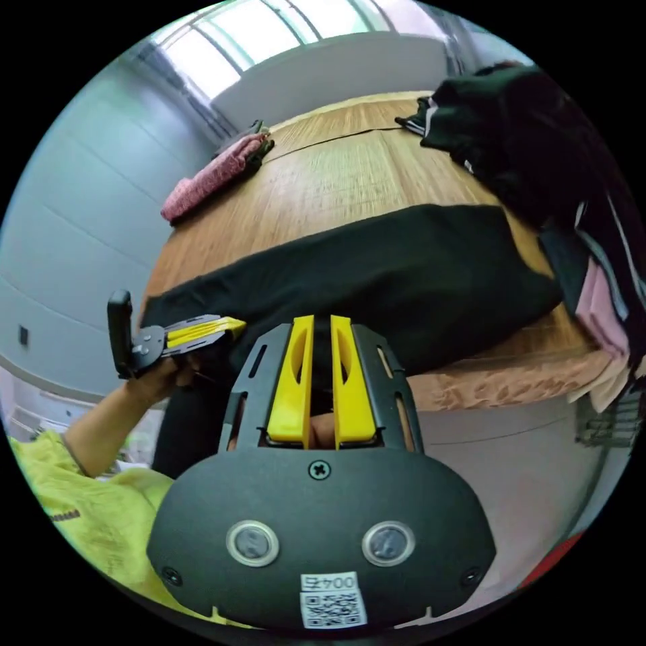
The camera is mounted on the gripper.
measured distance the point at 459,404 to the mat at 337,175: 60.6cm
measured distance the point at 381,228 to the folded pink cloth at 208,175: 92.0cm
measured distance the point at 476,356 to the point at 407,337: 11.0cm
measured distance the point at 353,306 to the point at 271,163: 84.7cm
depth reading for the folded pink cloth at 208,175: 61.6cm
